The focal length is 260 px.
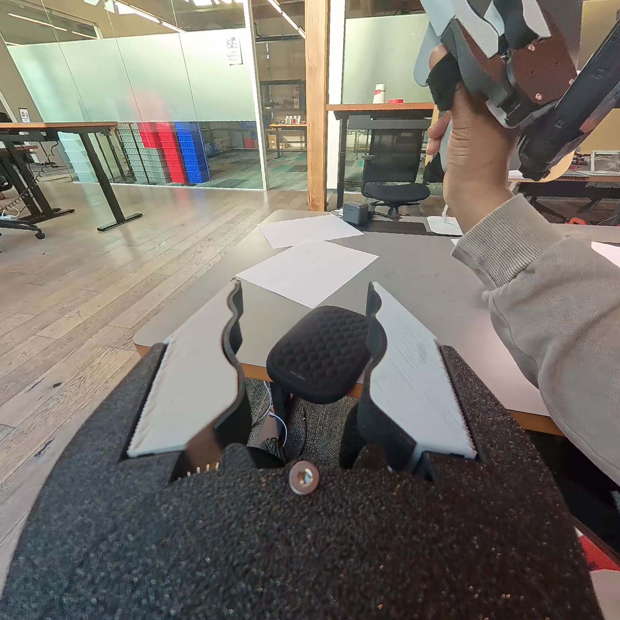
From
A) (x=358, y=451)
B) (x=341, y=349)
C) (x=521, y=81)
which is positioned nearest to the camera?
(x=521, y=81)

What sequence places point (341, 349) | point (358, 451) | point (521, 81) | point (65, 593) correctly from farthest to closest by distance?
point (358, 451) → point (341, 349) → point (521, 81) → point (65, 593)

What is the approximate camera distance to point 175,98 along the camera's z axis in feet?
12.50

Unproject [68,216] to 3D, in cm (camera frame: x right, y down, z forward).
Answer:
(-298.9, -115.1, 323.2)

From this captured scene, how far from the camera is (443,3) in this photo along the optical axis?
203 millimetres

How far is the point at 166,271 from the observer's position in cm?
204.3

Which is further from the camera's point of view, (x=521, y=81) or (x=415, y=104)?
(x=415, y=104)

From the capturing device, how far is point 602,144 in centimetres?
163.8

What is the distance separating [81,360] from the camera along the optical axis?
129.5 centimetres

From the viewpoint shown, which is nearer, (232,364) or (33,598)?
(33,598)

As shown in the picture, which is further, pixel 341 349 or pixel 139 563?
pixel 341 349

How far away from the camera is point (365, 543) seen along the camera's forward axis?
0.143ft

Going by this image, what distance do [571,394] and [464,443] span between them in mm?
267

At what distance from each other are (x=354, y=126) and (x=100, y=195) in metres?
4.37

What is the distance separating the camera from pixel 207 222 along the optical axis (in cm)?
298.0

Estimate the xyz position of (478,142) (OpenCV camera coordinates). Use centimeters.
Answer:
(15.2, -15.2, 24.1)

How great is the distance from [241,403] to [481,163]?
0.986 feet

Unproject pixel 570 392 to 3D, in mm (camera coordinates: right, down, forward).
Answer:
(232, 74, 236)

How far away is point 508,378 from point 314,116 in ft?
9.26

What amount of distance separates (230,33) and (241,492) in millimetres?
4834

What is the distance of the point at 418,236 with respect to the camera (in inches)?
30.25

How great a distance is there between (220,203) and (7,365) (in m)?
3.00

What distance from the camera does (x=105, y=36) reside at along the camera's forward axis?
3567 mm
